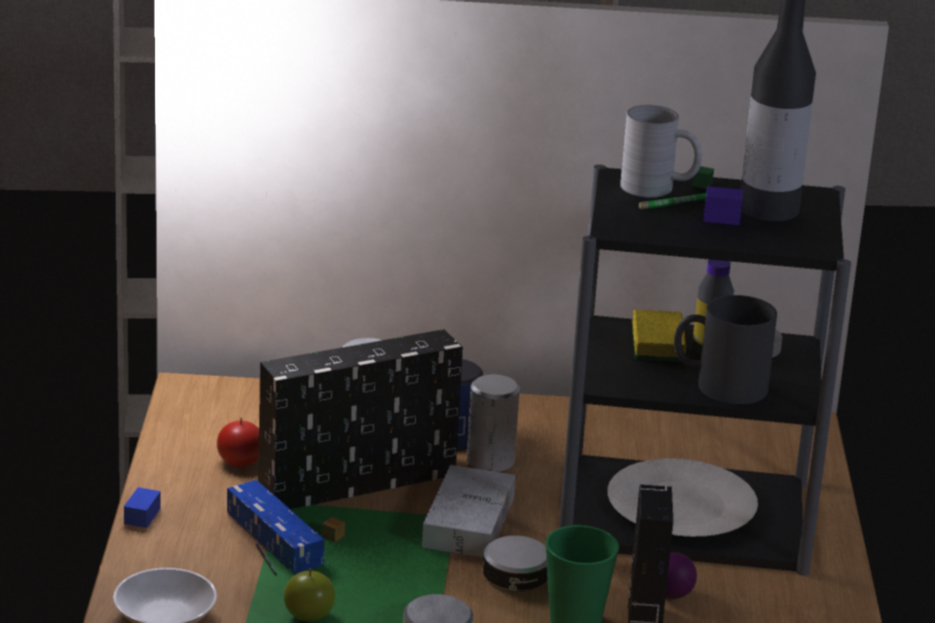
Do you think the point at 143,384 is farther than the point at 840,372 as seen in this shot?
Yes

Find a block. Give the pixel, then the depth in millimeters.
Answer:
(141,507), 3163 millimeters

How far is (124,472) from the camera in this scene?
4.74 meters

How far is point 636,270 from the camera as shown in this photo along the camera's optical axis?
3.52m

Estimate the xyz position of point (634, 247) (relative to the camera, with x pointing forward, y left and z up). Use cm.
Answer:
(297.9, -20.3, 7.7)

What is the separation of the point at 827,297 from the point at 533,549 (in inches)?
20.32

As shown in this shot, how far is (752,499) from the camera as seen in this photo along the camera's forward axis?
3.26 meters

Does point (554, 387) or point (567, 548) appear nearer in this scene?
point (567, 548)

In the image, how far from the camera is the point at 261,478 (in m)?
3.24

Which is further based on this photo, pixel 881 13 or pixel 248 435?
pixel 881 13

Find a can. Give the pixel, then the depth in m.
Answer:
[493,422], 3.300 m

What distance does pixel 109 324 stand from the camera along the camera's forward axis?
5676mm

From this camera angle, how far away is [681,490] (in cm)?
329.2

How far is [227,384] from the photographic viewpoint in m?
3.53

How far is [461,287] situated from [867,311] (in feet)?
8.53

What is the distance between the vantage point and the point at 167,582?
302.9 centimetres

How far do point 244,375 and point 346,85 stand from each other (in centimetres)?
48.5

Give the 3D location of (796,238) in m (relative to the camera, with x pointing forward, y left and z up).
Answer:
(3.011, -0.403, 0.089)

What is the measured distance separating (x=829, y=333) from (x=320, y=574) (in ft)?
2.25
